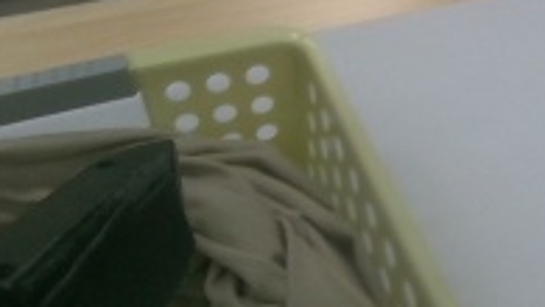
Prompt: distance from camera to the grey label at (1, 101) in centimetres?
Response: 22.5 centimeters

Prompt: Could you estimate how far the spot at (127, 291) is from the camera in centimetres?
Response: 7.7 centimeters

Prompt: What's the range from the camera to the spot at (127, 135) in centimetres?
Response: 23.0 centimeters

